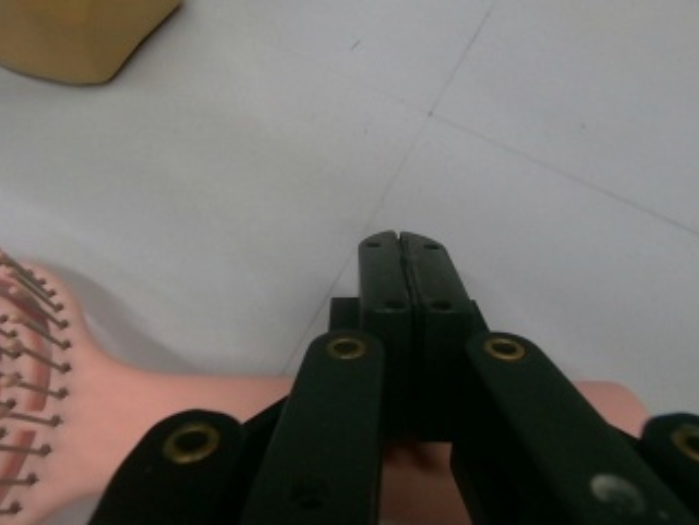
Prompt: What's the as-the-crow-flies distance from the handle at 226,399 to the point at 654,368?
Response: 10.3 cm.

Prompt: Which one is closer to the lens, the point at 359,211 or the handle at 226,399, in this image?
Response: The handle at 226,399.

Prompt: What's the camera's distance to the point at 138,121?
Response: 13.7 cm.

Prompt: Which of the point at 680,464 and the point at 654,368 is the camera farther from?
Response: The point at 654,368.

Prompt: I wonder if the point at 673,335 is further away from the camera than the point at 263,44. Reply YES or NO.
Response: NO.

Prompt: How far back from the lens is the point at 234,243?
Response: 12.3 cm.

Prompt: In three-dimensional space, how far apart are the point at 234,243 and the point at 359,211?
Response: 3.4 cm.

